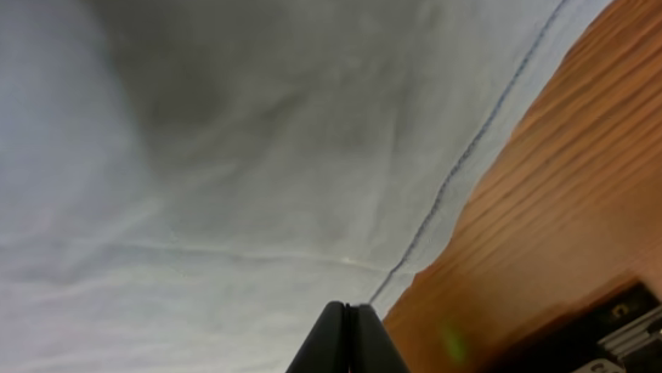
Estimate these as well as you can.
Quick one: depth of the stitched hem at 474,145?
a. 84mm
b. 155mm
Answer: b.
How far do you reckon pixel 612,96 is from the stitched hem at 474,145?
a. 28mm
b. 60mm
c. 280mm
d. 129mm
Answer: b.
What is the distance between pixel 369,114 and pixel 169,213, measured point to point?
a. 13mm
b. 44mm
c. 24mm
d. 81mm
Answer: d.
Checking: how far is pixel 445,359 from my camera right now?
a. 578mm
b. 1198mm
c. 279mm
Answer: c.
Relative to the camera, is pixel 169,213 farther off than pixel 165,7?
a. Yes
b. No
Answer: a.
What's the depth of pixel 369,114 in this frame?
a. 216mm
b. 54mm
c. 136mm
d. 86mm
Answer: c.
Measure the straight-line distance from pixel 445,359 to pixel 409,260.
a. 128mm
b. 85mm
Answer: a.
